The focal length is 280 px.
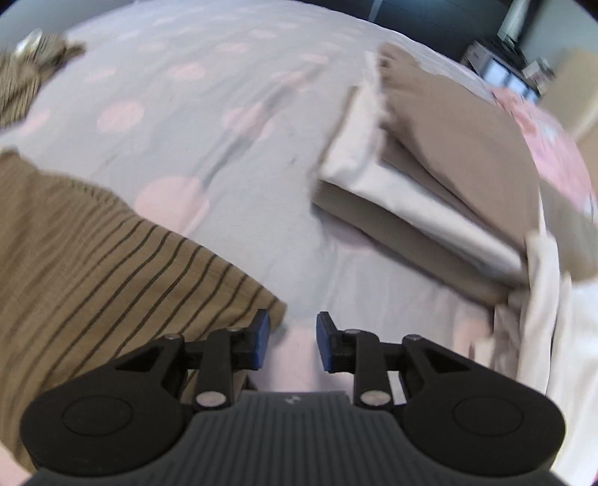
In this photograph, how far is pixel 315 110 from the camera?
1.154 feet

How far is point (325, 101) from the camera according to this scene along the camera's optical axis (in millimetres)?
374

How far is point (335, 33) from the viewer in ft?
2.086

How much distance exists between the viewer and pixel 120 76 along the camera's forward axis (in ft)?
1.099

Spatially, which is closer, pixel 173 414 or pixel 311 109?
pixel 173 414

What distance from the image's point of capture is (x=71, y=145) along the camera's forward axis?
24.4 cm

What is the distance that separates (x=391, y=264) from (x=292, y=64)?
0.416 metres

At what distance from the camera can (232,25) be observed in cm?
53.5

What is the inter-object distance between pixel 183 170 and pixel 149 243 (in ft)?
0.377

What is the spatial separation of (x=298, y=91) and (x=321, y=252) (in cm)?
27.9

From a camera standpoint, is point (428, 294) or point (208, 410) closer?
point (208, 410)

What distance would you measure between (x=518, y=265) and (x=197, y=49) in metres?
0.606

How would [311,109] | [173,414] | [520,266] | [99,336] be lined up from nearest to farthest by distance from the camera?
[173,414] < [99,336] < [520,266] < [311,109]

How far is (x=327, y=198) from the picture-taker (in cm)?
23.4

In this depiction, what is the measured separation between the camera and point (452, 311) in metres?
0.232

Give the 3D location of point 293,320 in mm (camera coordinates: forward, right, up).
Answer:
(203, -1, -51)

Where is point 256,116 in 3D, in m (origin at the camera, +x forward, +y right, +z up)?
(0.320, -0.047, 0.171)

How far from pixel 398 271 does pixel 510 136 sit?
0.684ft

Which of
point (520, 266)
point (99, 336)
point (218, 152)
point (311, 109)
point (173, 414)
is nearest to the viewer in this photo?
point (173, 414)

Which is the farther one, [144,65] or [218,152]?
[144,65]

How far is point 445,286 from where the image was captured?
24.5 cm

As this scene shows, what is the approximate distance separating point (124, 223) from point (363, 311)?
0.643ft

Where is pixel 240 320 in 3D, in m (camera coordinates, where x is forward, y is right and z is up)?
(0.151, -0.030, -0.038)
